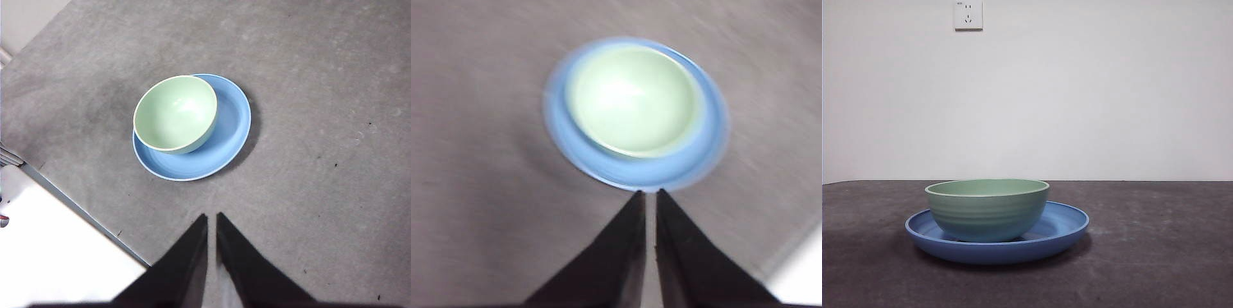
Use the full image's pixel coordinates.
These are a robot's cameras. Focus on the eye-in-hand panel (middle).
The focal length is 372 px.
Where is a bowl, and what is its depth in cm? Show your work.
Pixel: (635, 101)
Edge pixels: (545, 115), (724, 115)
Apparent size = 724 - 545 = 179 px
Real size ≈ 21.0 cm
Distance from the camera = focal length · real size / apparent size = 372 · 21.0 / 179 = 43.6 cm
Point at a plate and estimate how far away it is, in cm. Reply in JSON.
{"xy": [710, 152], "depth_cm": 42.4}
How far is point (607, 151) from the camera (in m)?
0.39
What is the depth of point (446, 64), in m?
0.44
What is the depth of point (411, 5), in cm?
48.6
